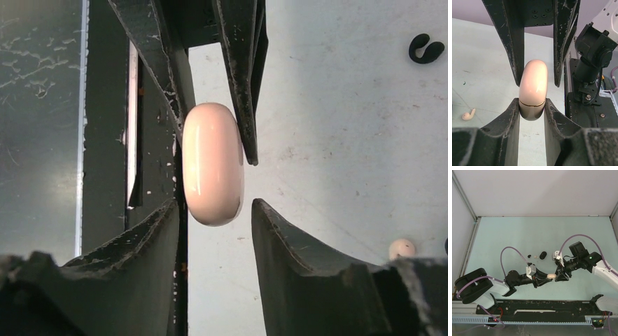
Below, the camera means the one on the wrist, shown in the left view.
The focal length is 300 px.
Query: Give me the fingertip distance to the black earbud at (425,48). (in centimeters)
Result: Around 25.0 centimeters, I'd say.
